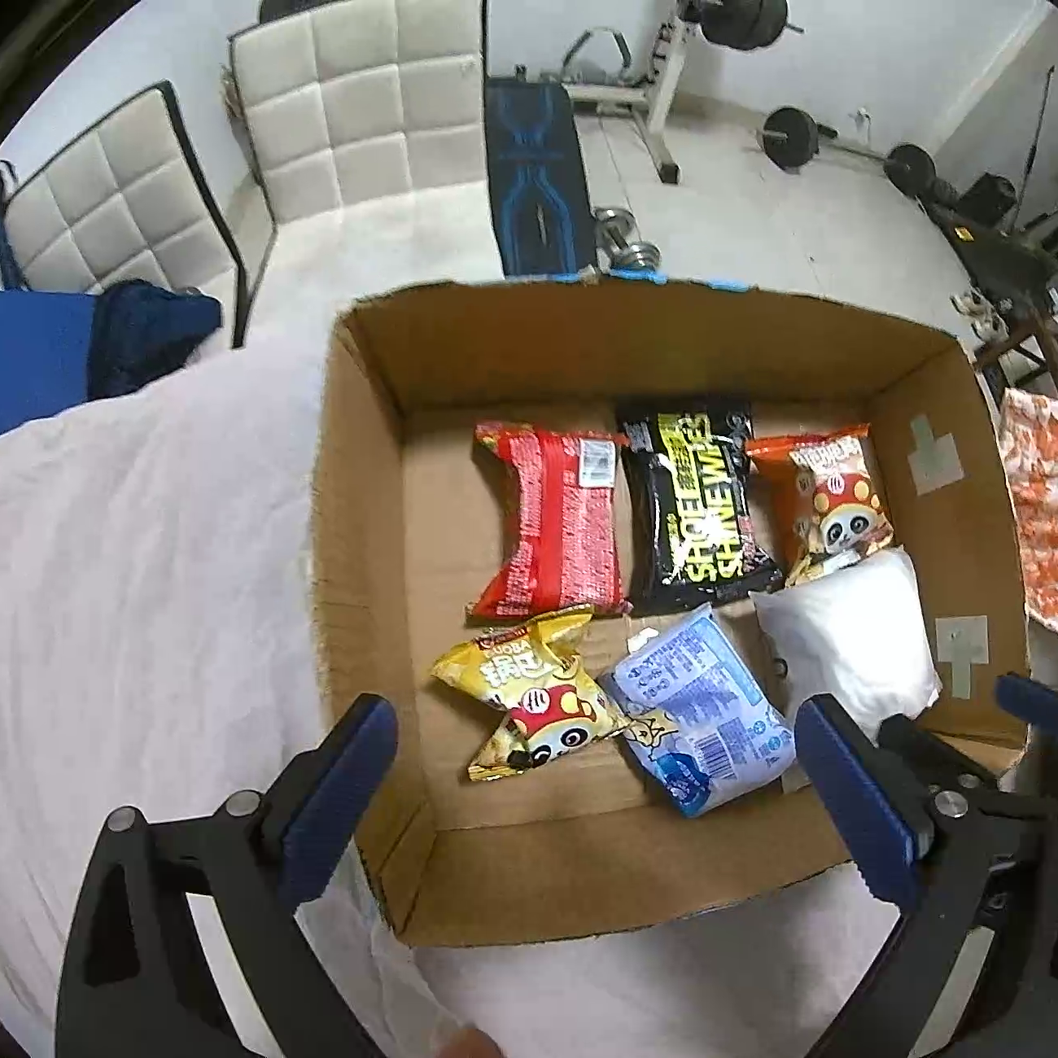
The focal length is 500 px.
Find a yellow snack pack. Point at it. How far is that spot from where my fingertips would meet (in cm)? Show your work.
Where the fingertips would meet: at (588, 678), depth ~ 13.1 cm
Yellow snack pack: at (524, 670), depth ~ 20.9 cm
Ahead = object depth - fingertip depth = 20.9 - 13.1 = 7.8 cm
Right of the fingertips ~ -2.8 cm
Down from the fingertips ~ 1.7 cm
Straight-line distance = sqrt(ahead**2 + right**2 + down**2) = sqrt(7.8**2 + (-2.8)**2 + 1.7**2) = 8.5 cm
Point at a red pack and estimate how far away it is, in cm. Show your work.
Position in the image: (560, 563)
Opposite edges: (546, 611), (551, 431)
Size in pixels = sqrt((551 - 546)**2 + (611 - 431)**2) = 180 px
Physical size ~ 8.9 cm
Distance from the camera = focal length * physical size / size in pixels = 500 * 8.9 / 180 = 24.7 cm
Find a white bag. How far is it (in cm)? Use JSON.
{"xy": [845, 633], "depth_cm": 22.4}
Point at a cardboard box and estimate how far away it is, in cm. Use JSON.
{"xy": [579, 846], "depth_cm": 20.3}
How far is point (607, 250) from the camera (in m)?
1.108
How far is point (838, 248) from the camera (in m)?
1.322
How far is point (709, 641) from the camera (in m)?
0.233
